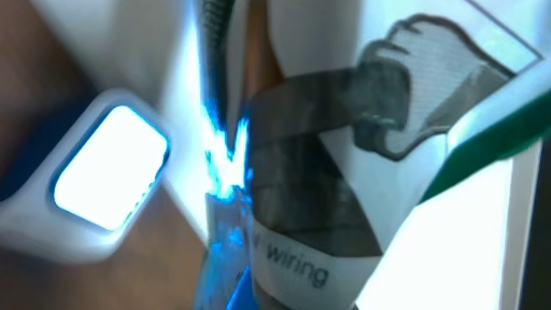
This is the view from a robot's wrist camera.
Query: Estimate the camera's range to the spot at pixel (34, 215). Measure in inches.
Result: 9.4in
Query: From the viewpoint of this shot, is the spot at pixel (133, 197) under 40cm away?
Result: yes
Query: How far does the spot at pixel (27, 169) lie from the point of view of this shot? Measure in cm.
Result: 25.0cm
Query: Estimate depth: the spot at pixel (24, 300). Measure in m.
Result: 0.281m
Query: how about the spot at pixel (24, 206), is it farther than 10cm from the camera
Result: yes
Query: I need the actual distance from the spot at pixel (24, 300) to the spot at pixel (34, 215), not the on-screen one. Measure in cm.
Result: 9.4cm
